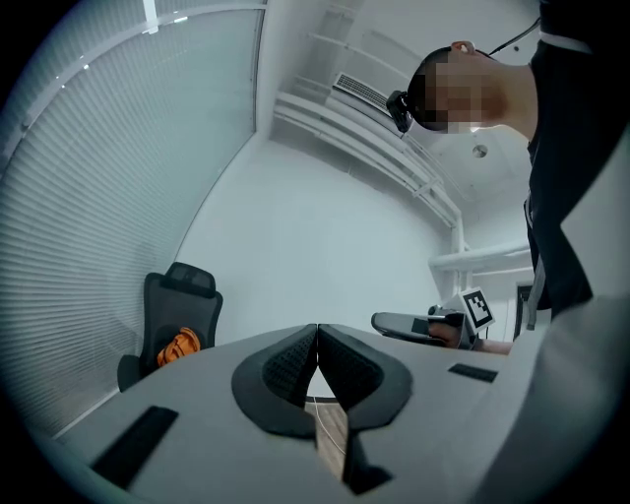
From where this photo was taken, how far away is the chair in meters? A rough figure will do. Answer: 0.7 m
